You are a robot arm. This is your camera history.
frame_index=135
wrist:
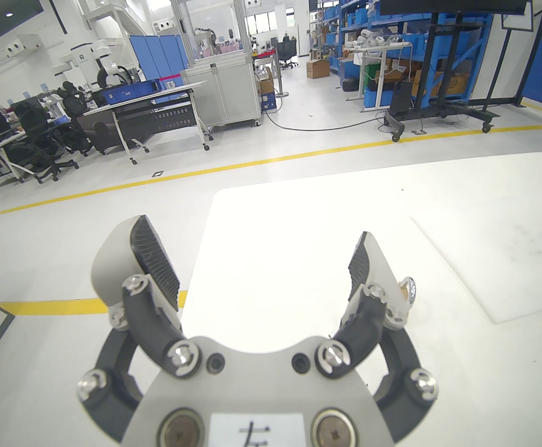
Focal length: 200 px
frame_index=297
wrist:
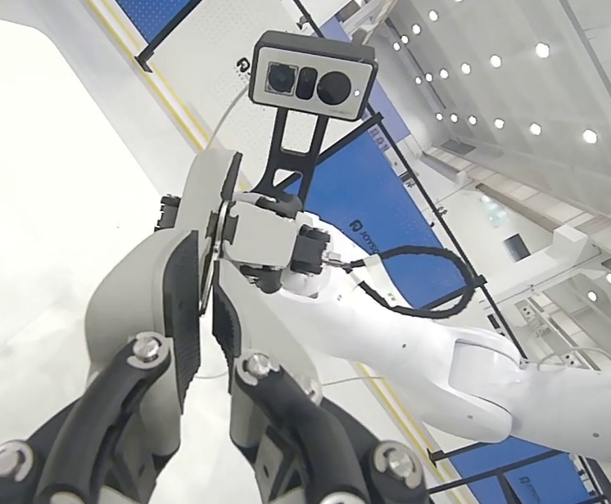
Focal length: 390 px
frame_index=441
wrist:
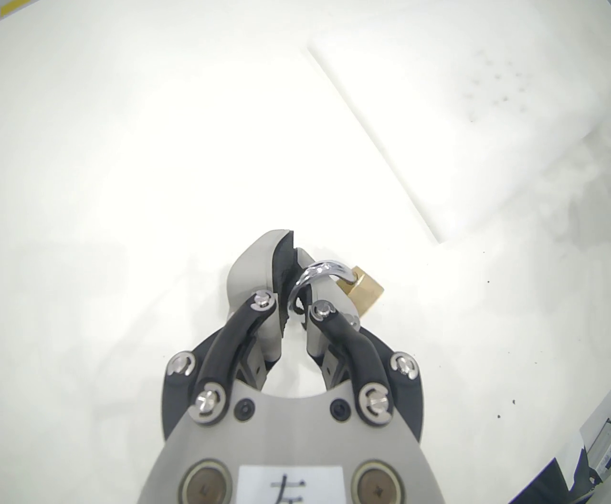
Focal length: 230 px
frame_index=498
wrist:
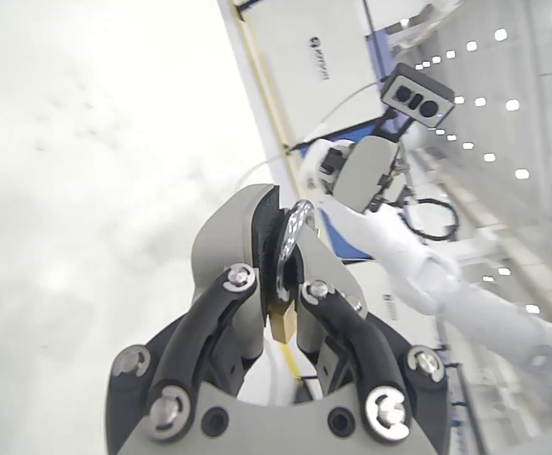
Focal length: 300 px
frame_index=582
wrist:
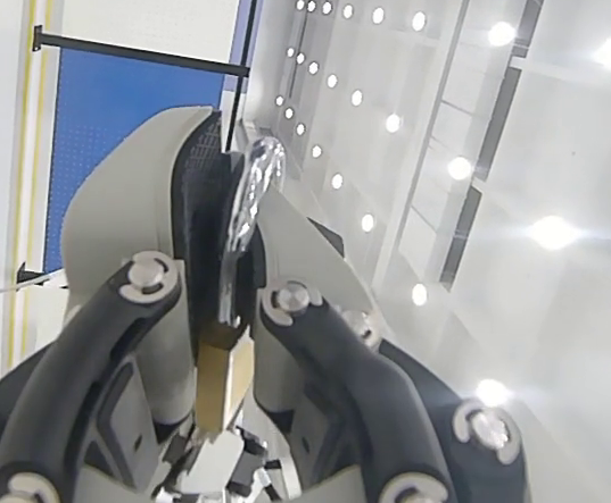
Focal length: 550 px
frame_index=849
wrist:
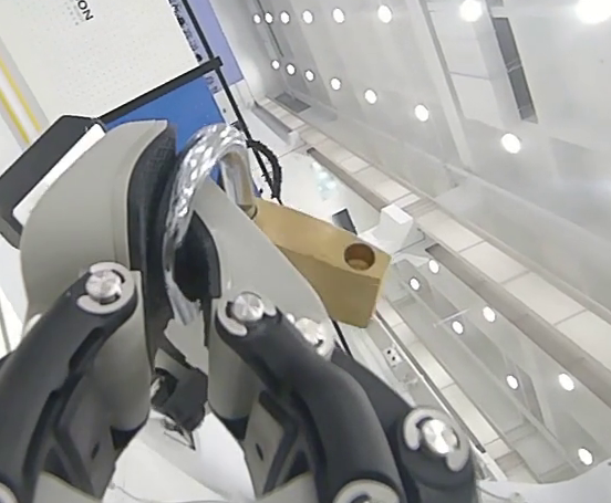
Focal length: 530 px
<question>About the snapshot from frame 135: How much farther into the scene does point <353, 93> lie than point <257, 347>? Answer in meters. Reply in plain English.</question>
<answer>The difference in camera distance, point <353, 93> minus point <257, 347>, is 3.27 meters.</answer>
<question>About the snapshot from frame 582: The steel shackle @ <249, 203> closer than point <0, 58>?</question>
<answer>yes</answer>
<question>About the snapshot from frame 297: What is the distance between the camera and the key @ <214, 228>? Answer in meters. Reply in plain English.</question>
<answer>The estimated depth of the key @ <214, 228> from the camera is 0.15 meters.</answer>
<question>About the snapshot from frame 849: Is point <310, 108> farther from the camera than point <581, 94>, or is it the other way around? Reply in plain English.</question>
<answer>From the camera's viewpoint, the farther of point <310, 108> and point <581, 94> is point <310, 108>.</answer>
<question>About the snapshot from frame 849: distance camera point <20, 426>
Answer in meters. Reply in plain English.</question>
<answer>The camera sees point <20, 426> at a depth of 0.07 meters.</answer>
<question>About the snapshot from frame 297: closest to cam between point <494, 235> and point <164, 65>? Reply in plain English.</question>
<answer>In the comparison between point <494, 235> and point <164, 65>, the closer to the camera is point <164, 65>.</answer>
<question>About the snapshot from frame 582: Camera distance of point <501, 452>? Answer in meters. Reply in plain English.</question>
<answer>The image puts point <501, 452> at a depth of 0.08 meters.</answer>
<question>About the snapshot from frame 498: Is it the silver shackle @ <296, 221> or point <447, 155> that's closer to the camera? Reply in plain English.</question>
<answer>Between the silver shackle @ <296, 221> and point <447, 155>, the lens is nearest to the silver shackle @ <296, 221>.</answer>
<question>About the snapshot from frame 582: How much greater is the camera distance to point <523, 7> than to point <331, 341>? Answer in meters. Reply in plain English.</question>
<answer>Relative to point <331, 341>, point <523, 7> is further back by 6.93 meters.</answer>
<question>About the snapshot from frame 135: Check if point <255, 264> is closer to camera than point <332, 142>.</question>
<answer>yes</answer>
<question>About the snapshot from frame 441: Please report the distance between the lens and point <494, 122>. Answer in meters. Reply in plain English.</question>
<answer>The distance between the lens and point <494, 122> is 0.20 meters.</answer>
